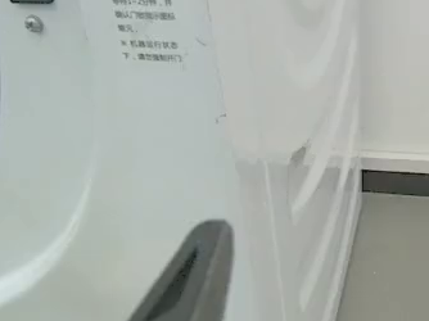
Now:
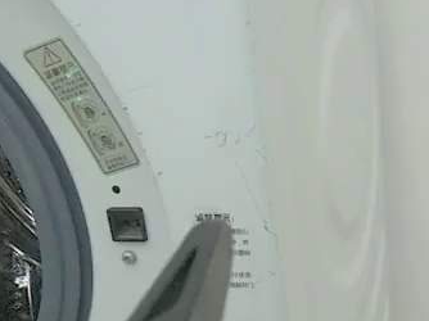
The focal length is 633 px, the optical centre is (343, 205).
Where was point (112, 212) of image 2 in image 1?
out of view
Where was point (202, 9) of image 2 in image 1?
out of view
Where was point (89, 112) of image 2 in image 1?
out of view
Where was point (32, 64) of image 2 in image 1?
out of view
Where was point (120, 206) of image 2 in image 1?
out of view
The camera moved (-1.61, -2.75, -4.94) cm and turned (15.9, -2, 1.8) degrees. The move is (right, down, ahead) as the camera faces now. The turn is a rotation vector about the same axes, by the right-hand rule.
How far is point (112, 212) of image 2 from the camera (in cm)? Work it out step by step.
In image 1: out of view, so can't triangulate
Estimated depth ≈ 37.6 cm
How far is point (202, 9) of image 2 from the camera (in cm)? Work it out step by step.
In image 1: out of view, so can't triangulate
Estimated depth ≈ 30.3 cm
